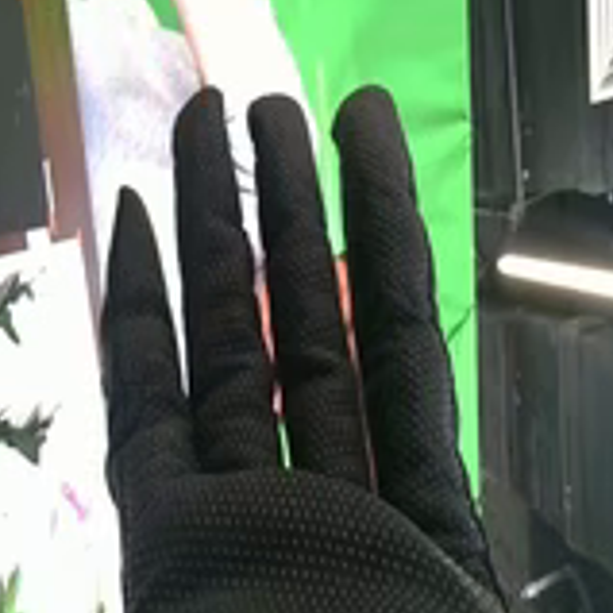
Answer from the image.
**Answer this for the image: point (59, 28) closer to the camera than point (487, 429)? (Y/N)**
Y

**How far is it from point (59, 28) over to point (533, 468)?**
2.19 meters

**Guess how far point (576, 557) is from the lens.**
1.96 meters

